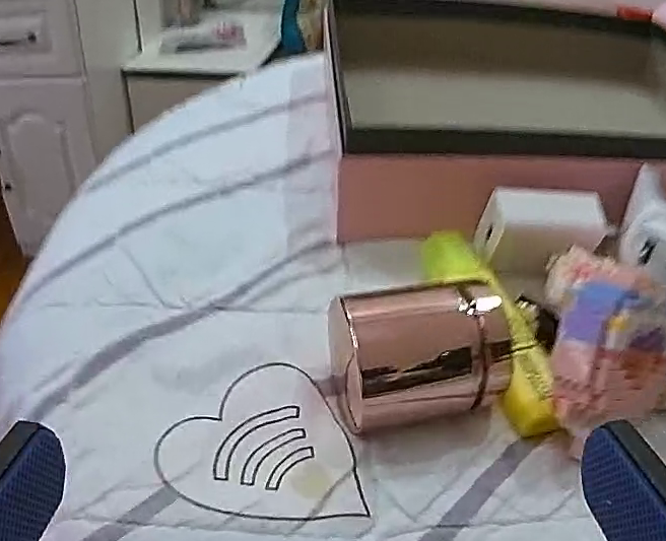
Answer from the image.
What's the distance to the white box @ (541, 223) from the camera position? approximately 0.256 meters
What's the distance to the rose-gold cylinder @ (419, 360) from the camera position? approximately 0.187 meters
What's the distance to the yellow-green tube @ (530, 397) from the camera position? approximately 0.202 meters
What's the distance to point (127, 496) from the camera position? approximately 0.179 meters
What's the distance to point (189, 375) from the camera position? approximately 0.218 meters
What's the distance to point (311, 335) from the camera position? approximately 0.237 meters
